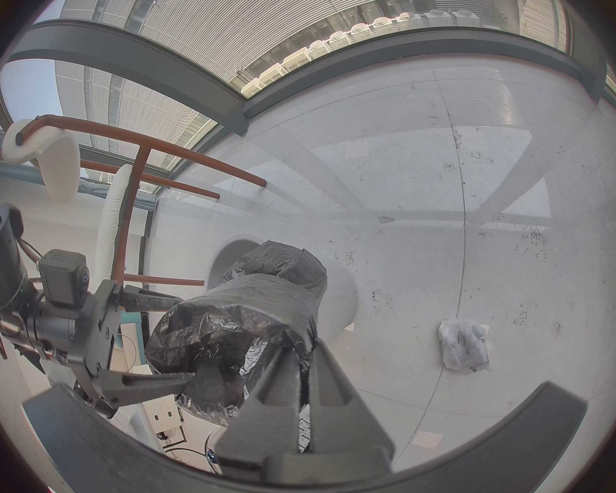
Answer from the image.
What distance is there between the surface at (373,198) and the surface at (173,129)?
Around 52.7 in.
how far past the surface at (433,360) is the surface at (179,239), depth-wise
The surface at (179,239) is 32.0 in farther back.
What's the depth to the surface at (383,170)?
Its depth is about 14.6 in.
